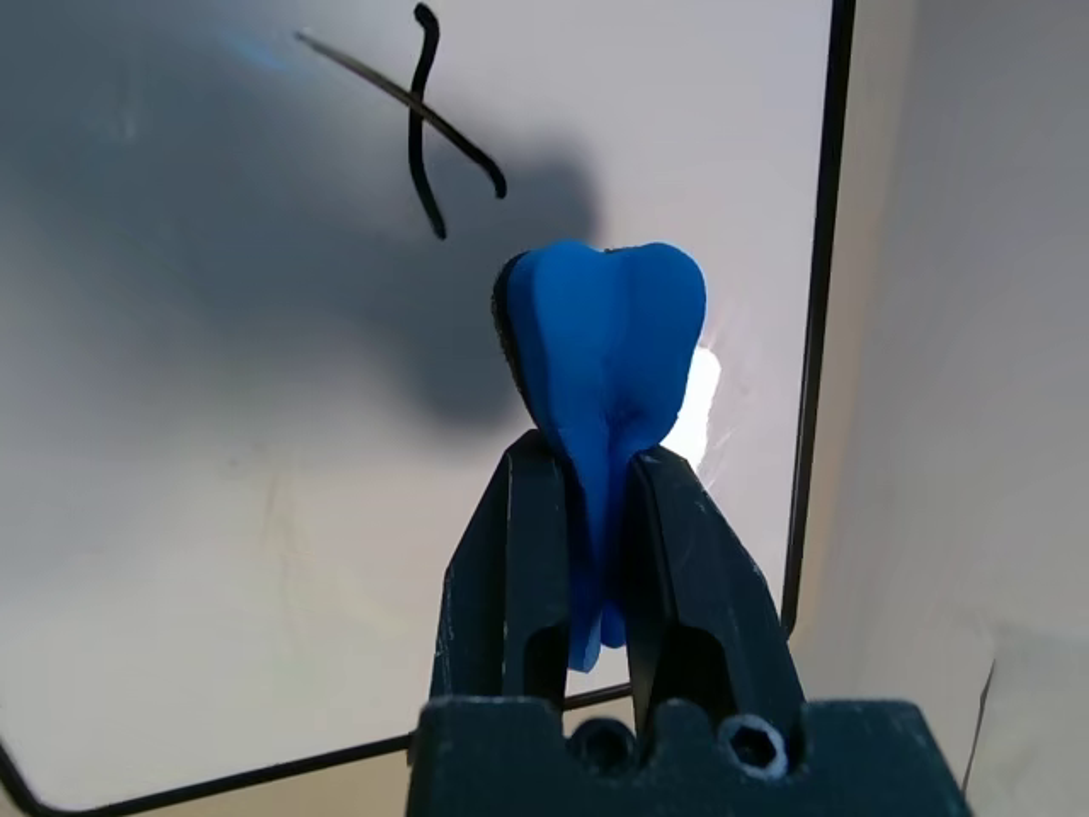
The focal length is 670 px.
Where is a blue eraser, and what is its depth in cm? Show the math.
Location: (603, 327)
Endpoints: (601, 252), (601, 642)
Apparent size = 642 - 252 = 390 px
True size ≈ 6.6 cm
Depth = focal length × true size / apparent size = 670 × 6.6 / 390 = 11.3 cm
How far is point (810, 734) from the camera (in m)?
0.062
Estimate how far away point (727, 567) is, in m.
0.086
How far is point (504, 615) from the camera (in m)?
0.077
